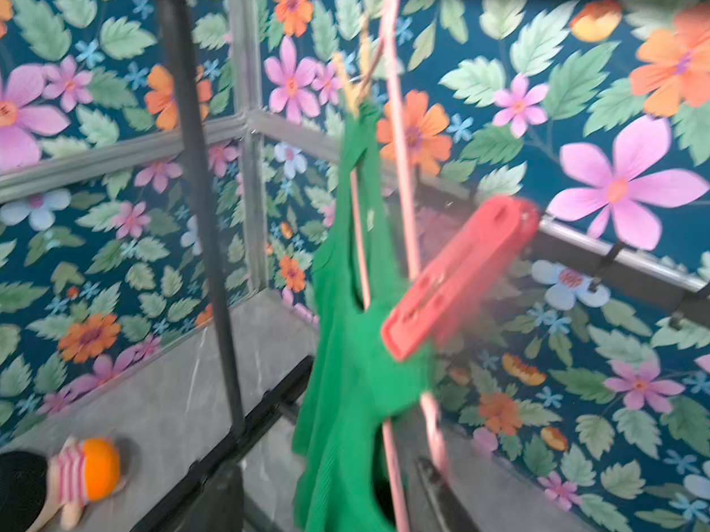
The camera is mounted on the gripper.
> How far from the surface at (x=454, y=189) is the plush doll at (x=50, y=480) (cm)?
~68.4 centimeters.
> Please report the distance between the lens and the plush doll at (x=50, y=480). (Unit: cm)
~49.8 centimeters.
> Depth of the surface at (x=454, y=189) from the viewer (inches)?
~21.1 inches.
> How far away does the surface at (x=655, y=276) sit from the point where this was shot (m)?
~0.435 meters.
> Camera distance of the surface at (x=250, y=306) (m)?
~0.912 meters.
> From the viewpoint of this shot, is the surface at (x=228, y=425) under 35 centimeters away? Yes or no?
No.
